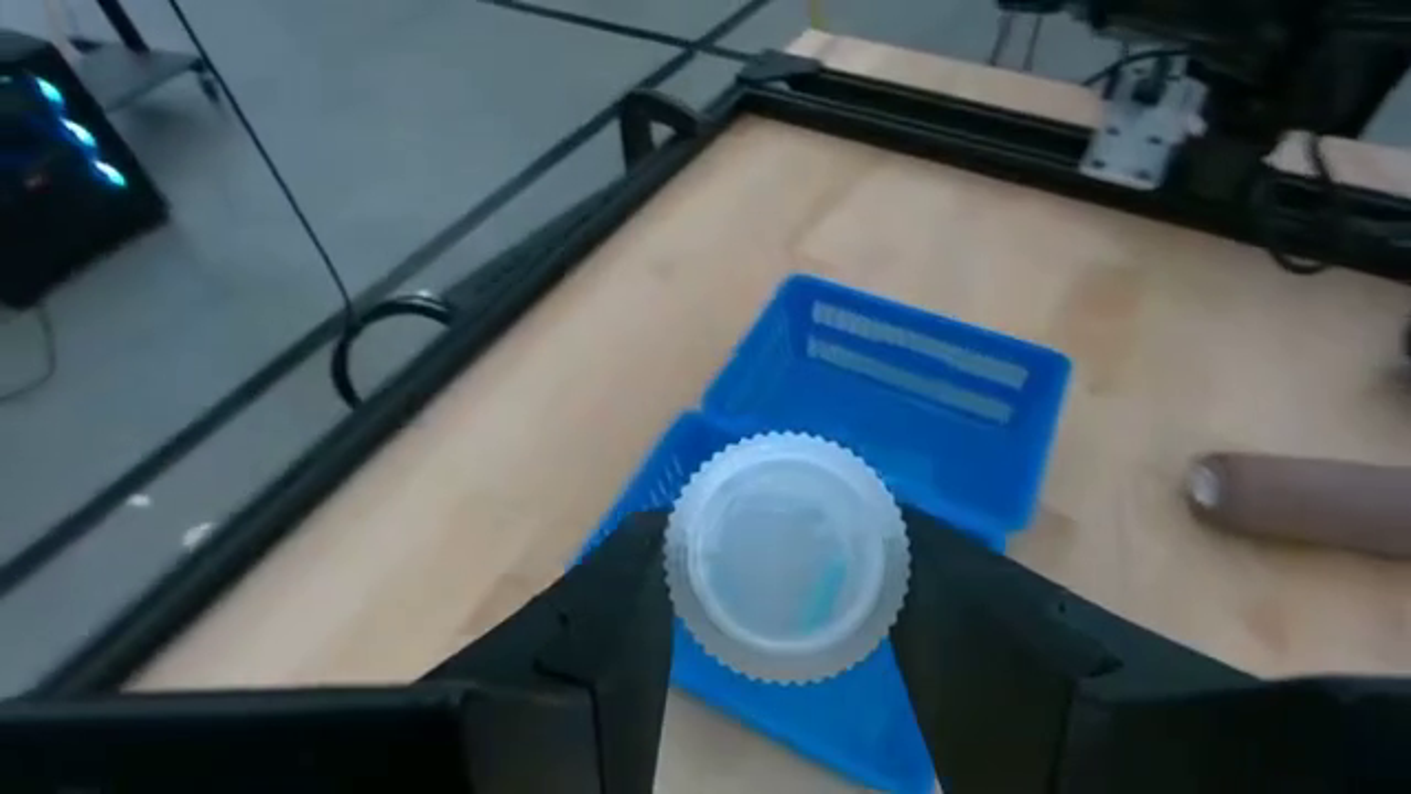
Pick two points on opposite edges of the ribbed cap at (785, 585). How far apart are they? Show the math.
True size ~ 3.2 cm
Endpoints: (785, 433), (785, 684)
Size in the image = 684 - 433 = 251 px
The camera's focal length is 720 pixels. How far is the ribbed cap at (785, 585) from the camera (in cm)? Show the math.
Distance from the camera = focal length * true size / size in the image = 720 * 3.2 / 251 = 9.2 cm
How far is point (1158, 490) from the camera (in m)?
0.364
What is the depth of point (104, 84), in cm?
240.2
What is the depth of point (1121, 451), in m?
0.381
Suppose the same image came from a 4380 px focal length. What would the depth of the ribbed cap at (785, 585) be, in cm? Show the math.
Distance from the camera = focal length * true size / size in the image = 4380 * 3.2 / 251 = 55.8 cm
